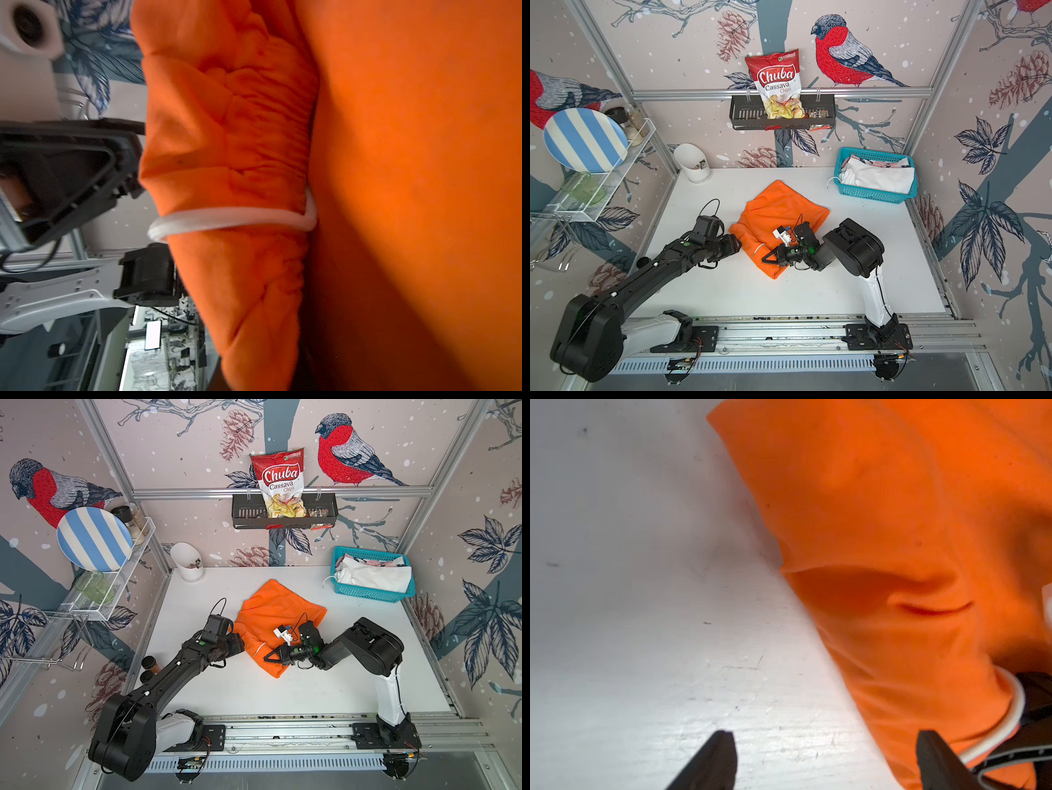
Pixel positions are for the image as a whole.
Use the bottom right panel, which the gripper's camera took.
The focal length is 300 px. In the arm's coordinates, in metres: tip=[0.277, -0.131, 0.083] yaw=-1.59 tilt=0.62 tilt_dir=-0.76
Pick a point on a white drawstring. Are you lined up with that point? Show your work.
White drawstring: pixel (1011, 709)
Spot straight below the gripper: (771, 671)
Offset right in the image ≈ 0.108 m
Offset up in the image ≈ -0.017 m
Image right, in the arm's axes = (cos(yaw), sin(yaw)) = (cos(-1.59), sin(-1.59)) = (-0.019, -1.000)
Image up, in the arm's axes = (-sin(yaw), cos(yaw)) = (1.000, -0.019)
Move = offset right * image right + offset up * image up = 0.108 * (-0.019, -1.000) + (-0.017) * (1.000, -0.019) = (-0.019, -0.108) m
Goal = tip + move = (0.277, -0.131) + (-0.019, -0.108) = (0.258, -0.239) m
Distance to move = sqrt((-0.019)^2 + (-0.108)^2) = 0.110 m
Lined up (within 0.02 m)? 0.110 >= 0.02, so no
